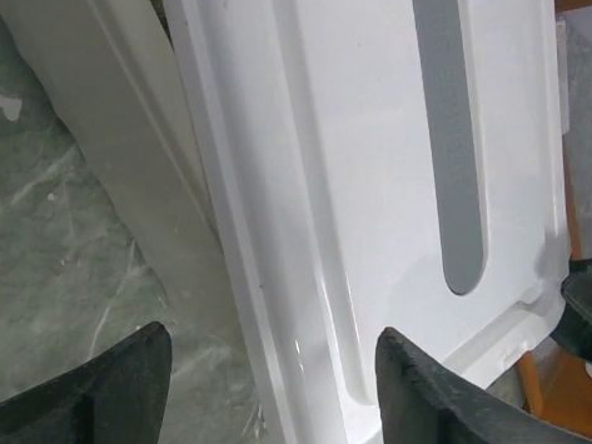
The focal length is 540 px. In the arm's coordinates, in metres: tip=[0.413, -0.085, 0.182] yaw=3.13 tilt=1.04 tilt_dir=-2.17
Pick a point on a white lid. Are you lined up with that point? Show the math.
White lid: pixel (293, 34)
Going straight down, the gripper lands at: (50, 278)
Offset right in the image ≈ 0.014 m
Offset up in the image ≈ 0.084 m
Image right, in the arm's axes = (cos(yaw), sin(yaw)) = (cos(3.13), sin(3.13)) = (-1.000, 0.012)
Image up, in the arm's axes = (-sin(yaw), cos(yaw)) = (-0.012, -1.000)
Move = offset right × image right + offset up × image up = 0.014 × (-1.000, 0.012) + 0.084 × (-0.012, -1.000) = (-0.015, -0.084) m
Target = tip + move = (0.413, -0.085) + (-0.015, -0.084) = (0.398, -0.169) m
Distance to move = √((-0.015)² + (-0.084)²) = 0.085 m
Lined up (within 0.02 m)? 0.085 ≥ 0.02, so no
